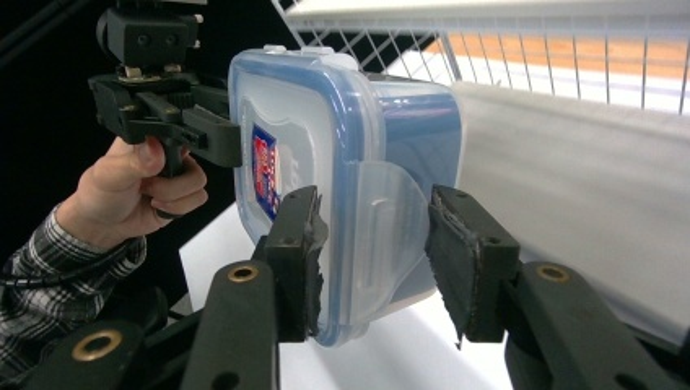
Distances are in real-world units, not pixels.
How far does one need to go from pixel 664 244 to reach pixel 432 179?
21.4 cm

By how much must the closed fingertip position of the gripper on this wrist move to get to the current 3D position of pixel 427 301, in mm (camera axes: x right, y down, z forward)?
(60, 82, 182)

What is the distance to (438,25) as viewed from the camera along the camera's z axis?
16.7 centimetres

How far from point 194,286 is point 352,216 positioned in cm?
44.8

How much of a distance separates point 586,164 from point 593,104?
0.07 metres

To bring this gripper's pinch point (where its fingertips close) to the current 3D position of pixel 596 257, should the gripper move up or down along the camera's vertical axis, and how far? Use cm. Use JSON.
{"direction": "down", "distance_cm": 3.6}

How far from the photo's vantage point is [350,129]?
0.279ft

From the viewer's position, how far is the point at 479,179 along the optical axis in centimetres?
32.8

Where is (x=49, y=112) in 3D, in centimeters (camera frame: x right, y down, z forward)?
(-67.8, -18.8, 80.8)

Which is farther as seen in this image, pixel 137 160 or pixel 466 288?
pixel 137 160

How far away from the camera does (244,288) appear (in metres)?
0.06

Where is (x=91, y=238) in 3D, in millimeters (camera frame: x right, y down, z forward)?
(-216, 37, 300)

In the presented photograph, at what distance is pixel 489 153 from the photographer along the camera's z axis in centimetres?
34.2

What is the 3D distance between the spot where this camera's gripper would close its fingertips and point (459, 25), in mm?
102

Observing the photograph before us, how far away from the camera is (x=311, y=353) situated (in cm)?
31.8

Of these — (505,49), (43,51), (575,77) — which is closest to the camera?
(575,77)

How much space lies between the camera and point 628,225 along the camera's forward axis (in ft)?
0.78

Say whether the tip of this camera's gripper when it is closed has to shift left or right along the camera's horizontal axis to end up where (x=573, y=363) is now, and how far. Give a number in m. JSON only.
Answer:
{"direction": "right", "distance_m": 0.023}

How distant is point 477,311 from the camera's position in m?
0.07

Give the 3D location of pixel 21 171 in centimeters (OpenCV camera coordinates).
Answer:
(-77.3, -5.6, 84.2)

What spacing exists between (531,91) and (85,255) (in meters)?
0.46

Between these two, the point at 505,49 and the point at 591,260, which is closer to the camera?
the point at 591,260

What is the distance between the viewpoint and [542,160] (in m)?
0.31

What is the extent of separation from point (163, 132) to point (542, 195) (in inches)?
10.93

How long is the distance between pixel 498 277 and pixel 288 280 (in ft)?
0.14

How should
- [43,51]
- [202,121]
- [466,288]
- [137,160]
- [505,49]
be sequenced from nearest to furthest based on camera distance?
[466,288] → [202,121] → [137,160] → [505,49] → [43,51]
